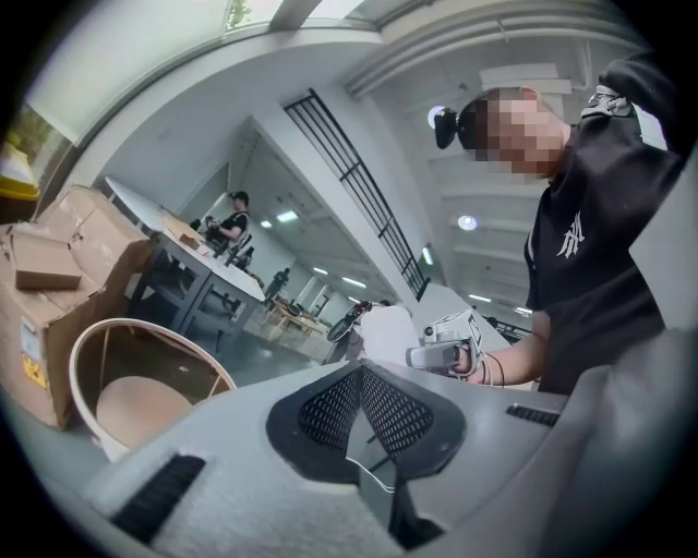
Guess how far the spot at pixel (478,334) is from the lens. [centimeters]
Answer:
24.0
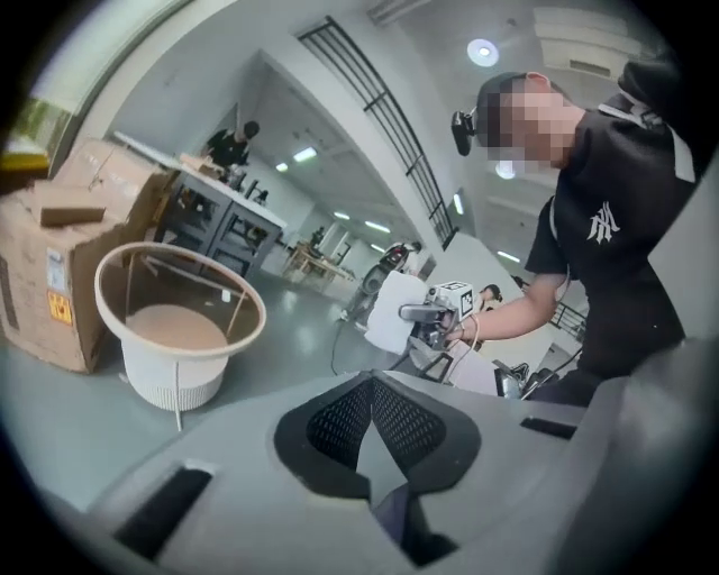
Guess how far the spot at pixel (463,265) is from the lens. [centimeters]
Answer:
466.6
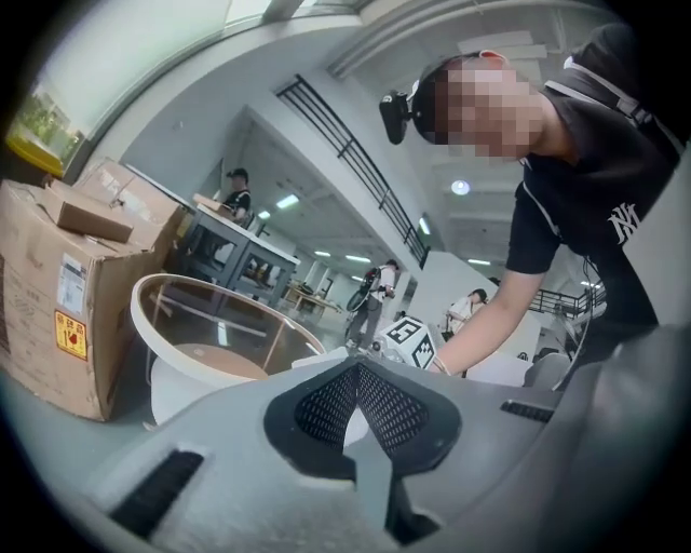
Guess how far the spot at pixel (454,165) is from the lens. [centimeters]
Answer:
413.8
